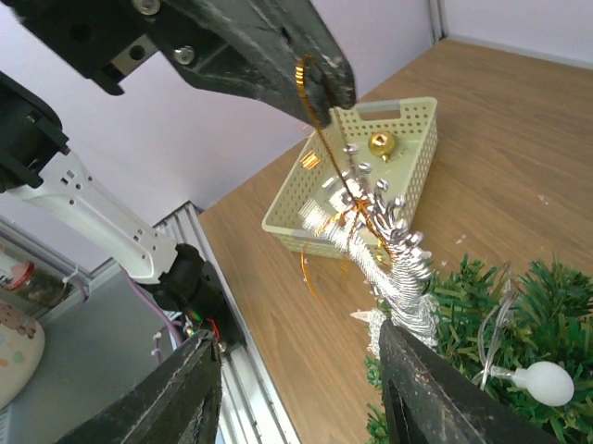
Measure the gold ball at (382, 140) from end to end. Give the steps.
True size ≈ 4.7 cm
Endpoints: (376, 156), (387, 131)
Apparent size = √((387 − 376)² + (156 − 131)²) = 27 px
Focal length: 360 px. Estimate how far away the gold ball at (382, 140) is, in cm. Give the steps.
Depth = focal length × true size / apparent size = 360 × 4.7 / 27 = 62.7 cm
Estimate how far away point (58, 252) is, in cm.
75.7
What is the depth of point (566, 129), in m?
0.541
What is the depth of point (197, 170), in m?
0.805
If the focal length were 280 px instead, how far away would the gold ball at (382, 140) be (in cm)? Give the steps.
Depth = focal length × true size / apparent size = 280 × 4.7 / 27 = 48.7 cm
